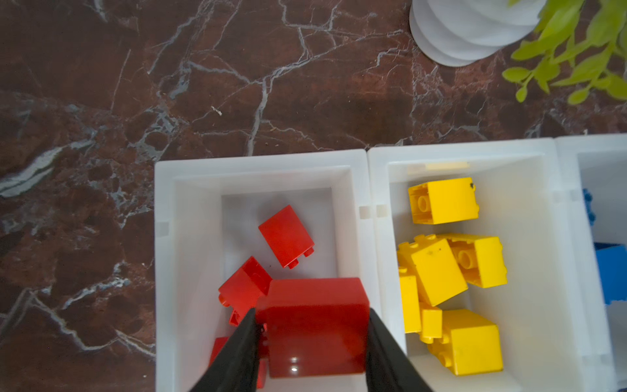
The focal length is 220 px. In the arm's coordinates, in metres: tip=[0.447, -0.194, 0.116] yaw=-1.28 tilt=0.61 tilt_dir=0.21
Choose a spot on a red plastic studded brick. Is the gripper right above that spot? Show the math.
Red plastic studded brick: at (315, 325)
Spot straight below the gripper: (310, 322)
Gap right in the image ≈ 0.001 m
Gap up in the image ≈ 0.004 m
Image right, in the arm's axes = (cos(yaw), sin(yaw)) = (cos(-1.28), sin(-1.28)) = (0.287, -0.958)
Image up, in the arm's axes = (-sin(yaw), cos(yaw)) = (0.958, 0.287)
Move = gap right × image right + gap up × image up = 0.001 × (0.287, -0.958) + 0.004 × (0.958, 0.287) = (0.004, 0.000) m
New position = tip + move = (0.447, -0.194) + (0.004, 0.000) = (0.451, -0.194) m
Length of the move = √(0.004² + 0.000²) = 0.004 m
Lined up (within 0.02 m)? 0.004 < 0.02, so yes
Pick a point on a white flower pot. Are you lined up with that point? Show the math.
White flower pot: at (464, 30)
Spot straight below the gripper: (310, 322)
Gap right in the image ≈ 0.127 m
Gap up in the image ≈ 0.182 m
Image right, in the arm's axes = (cos(yaw), sin(yaw)) = (cos(-1.28), sin(-1.28)) = (0.287, -0.958)
Image up, in the arm's axes = (-sin(yaw), cos(yaw)) = (0.958, 0.287)
Move = gap right × image right + gap up × image up = 0.127 × (0.287, -0.958) + 0.182 × (0.958, 0.287) = (0.211, -0.069) m
New position = tip + move = (0.447, -0.194) + (0.211, -0.069) = (0.658, -0.263) m
Length of the move = √(0.211² + (-0.069)²) = 0.222 m
Lined up (within 0.02 m)? 0.222 ≥ 0.02, so no
